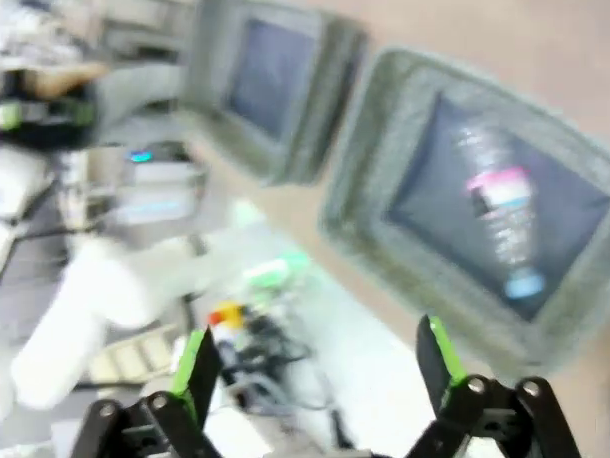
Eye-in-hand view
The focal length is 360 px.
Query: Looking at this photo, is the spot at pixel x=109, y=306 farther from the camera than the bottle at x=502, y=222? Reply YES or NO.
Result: YES.
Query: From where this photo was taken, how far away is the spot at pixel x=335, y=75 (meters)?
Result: Approximately 0.392 meters.
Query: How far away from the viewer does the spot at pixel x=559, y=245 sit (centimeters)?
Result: Approximately 28.4 centimeters.
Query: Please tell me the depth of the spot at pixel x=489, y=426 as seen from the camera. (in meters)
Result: Approximately 0.085 meters.
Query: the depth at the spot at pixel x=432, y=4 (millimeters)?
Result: Approximately 336 millimeters.
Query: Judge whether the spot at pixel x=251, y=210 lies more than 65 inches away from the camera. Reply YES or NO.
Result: NO.
